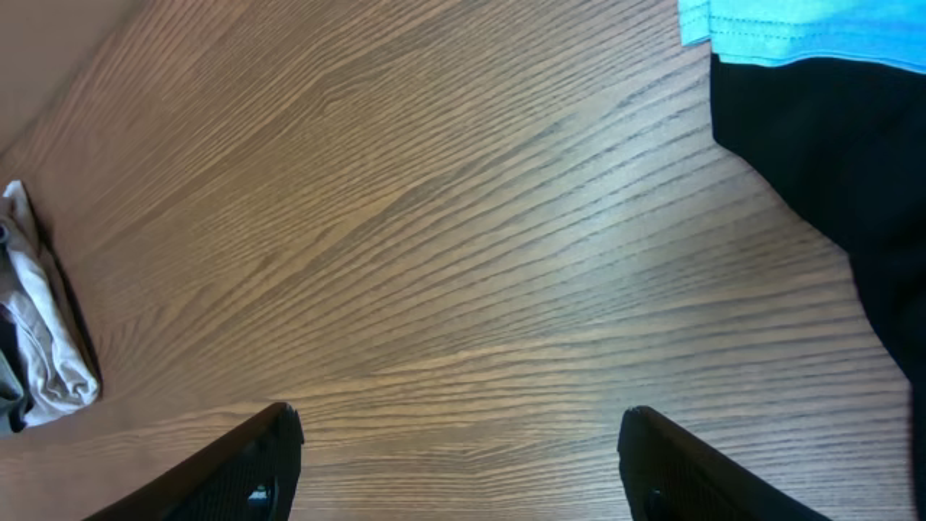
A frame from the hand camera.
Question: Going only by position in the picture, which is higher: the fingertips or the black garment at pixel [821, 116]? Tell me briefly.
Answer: The black garment at pixel [821, 116] is higher in the picture.

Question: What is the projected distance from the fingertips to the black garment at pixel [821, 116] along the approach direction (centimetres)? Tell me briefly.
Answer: Looks like 13.7 centimeters.

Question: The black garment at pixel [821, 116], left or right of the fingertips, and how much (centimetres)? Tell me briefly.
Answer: Around 15.6 centimeters right.

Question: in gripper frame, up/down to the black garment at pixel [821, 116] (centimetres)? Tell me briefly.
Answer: About 4.4 centimeters up.

